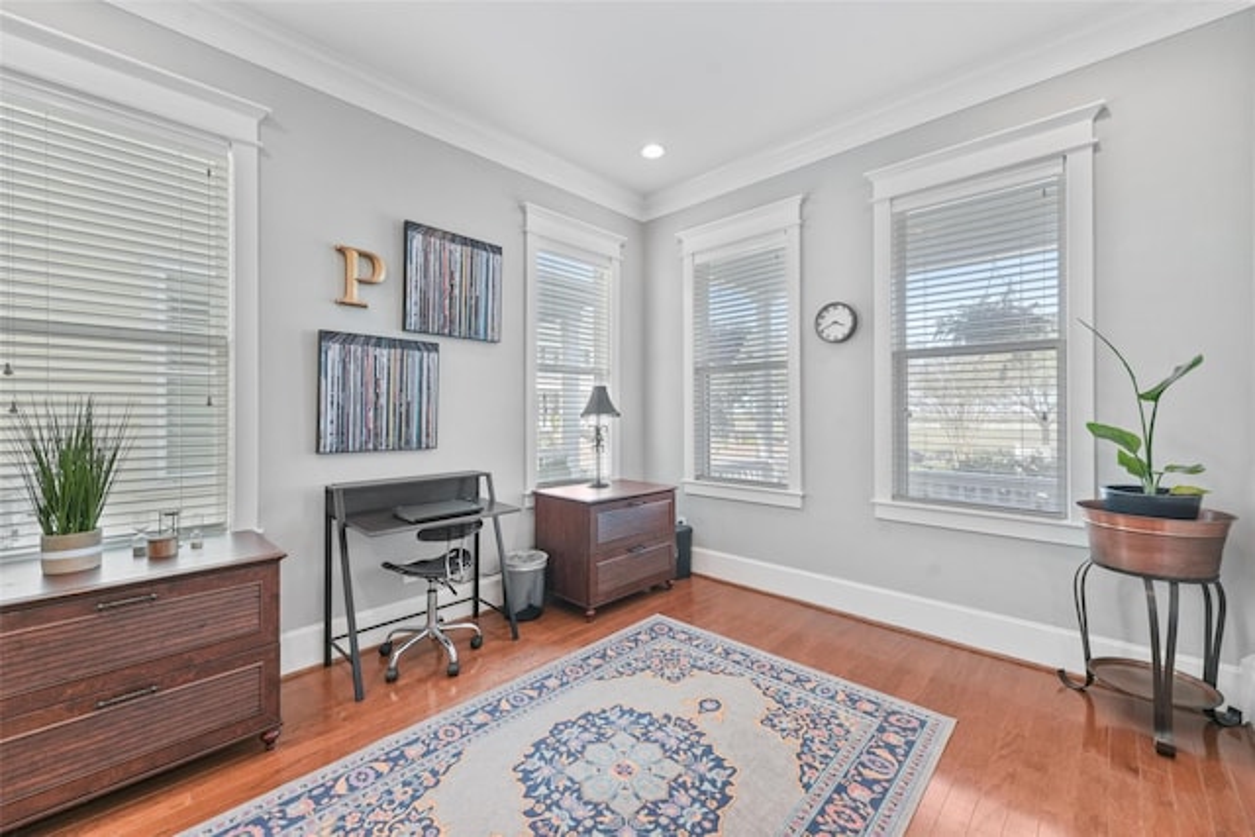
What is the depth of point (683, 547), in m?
3.957
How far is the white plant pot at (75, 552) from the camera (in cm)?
173.2
